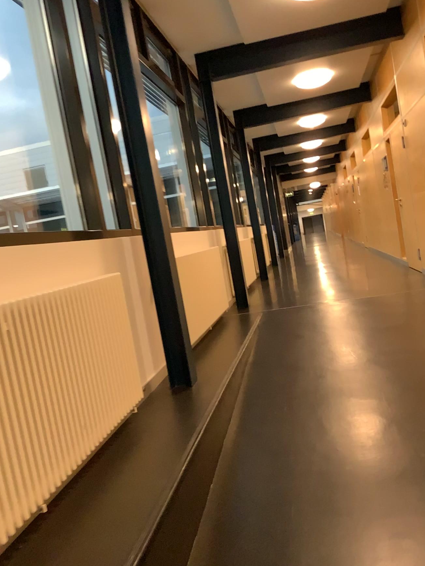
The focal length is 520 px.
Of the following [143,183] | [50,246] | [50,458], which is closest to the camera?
[50,458]

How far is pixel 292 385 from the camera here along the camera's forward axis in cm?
368

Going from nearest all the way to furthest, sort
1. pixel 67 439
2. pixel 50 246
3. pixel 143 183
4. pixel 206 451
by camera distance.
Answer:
1. pixel 67 439
2. pixel 50 246
3. pixel 206 451
4. pixel 143 183

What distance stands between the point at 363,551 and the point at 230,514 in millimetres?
618

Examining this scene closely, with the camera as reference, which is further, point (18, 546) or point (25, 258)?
point (25, 258)

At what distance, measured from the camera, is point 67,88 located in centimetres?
314

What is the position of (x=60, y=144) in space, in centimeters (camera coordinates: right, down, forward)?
(-92, -84, 312)

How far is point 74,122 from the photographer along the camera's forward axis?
10.5 ft

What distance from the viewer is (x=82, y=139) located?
3263 mm

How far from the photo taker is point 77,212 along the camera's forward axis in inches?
127

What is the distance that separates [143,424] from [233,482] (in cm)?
59

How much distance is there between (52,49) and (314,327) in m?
3.24

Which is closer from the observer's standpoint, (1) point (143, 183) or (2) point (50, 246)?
(2) point (50, 246)

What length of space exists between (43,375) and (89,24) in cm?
253

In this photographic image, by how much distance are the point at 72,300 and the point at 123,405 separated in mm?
701

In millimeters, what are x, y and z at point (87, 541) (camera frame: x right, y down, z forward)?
(-426, 880, 1762)

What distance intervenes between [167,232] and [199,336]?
1.28 meters

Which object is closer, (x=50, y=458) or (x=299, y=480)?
(x=50, y=458)

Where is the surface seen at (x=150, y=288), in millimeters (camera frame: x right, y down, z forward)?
(-420, 34, 3512)

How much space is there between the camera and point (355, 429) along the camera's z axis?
288 cm

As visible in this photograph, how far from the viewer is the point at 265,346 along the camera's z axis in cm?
465

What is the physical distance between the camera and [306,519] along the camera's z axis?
220cm

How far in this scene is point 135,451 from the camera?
248 centimetres
